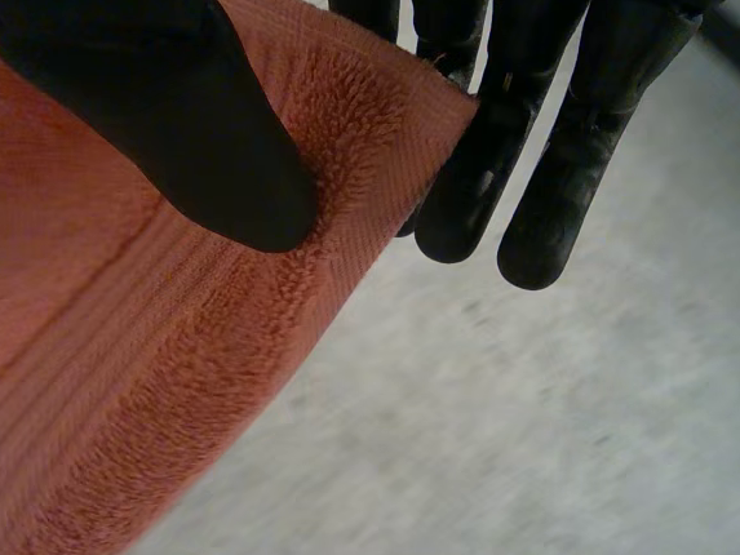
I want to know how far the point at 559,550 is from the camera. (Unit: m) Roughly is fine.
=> 0.61 m
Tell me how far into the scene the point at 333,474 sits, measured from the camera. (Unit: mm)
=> 553 mm
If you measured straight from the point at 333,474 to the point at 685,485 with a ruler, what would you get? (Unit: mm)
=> 505 mm
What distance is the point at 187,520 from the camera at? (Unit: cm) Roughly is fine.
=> 50 cm
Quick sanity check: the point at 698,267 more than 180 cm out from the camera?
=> no
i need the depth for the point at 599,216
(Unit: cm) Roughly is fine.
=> 81 cm
